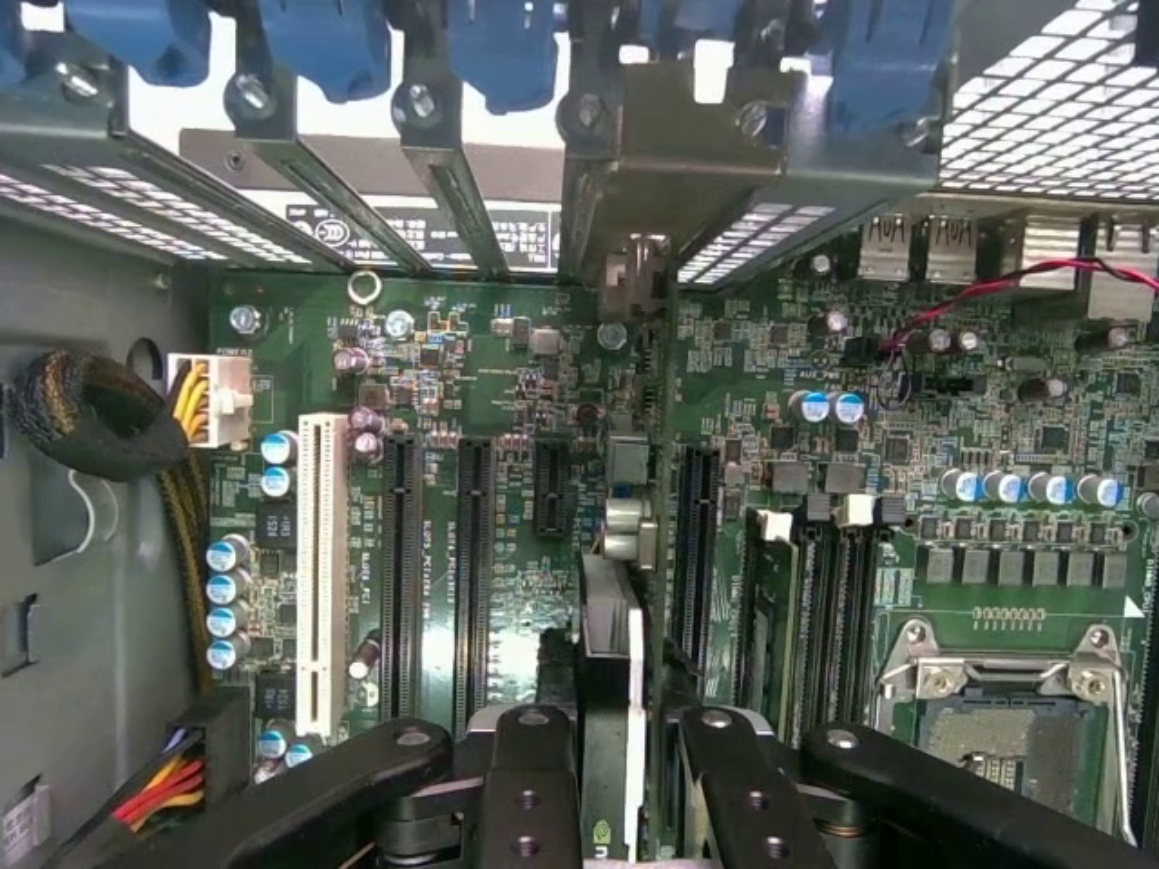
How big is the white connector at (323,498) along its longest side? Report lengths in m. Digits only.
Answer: 0.086
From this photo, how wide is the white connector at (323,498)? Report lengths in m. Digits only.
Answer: 0.013
